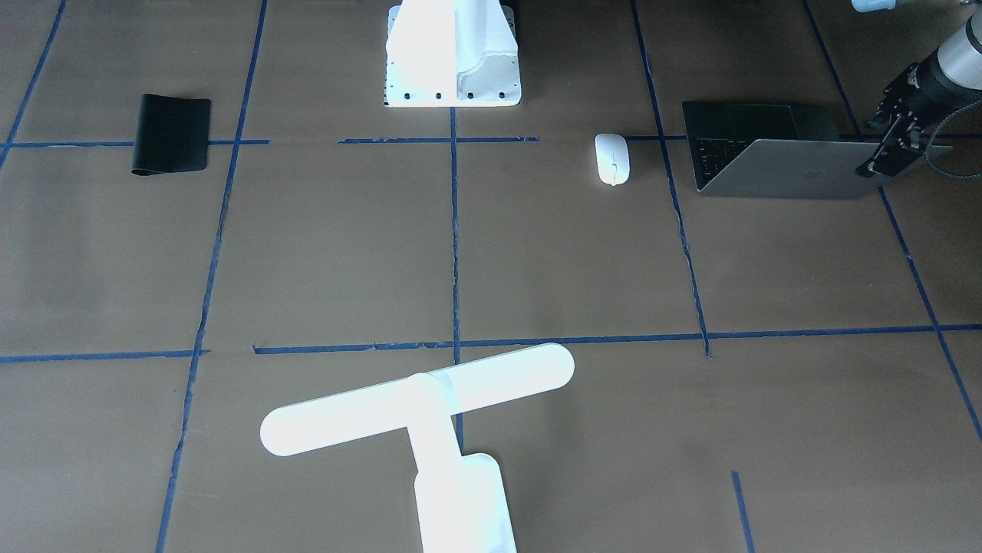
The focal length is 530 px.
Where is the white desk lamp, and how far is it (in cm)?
(461, 502), 42.0 cm
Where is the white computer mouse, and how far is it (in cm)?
(611, 150), 97.4 cm
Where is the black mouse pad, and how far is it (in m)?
(172, 134), 0.969 m
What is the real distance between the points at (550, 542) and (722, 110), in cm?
85.3
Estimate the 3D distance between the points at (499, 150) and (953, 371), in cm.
84.1
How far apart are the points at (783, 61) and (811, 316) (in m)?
0.582
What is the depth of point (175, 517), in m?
0.722
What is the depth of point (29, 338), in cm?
81.1
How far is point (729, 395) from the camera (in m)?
0.817
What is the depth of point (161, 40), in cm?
106.8
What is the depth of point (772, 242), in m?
0.933
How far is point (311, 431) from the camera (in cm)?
44.6
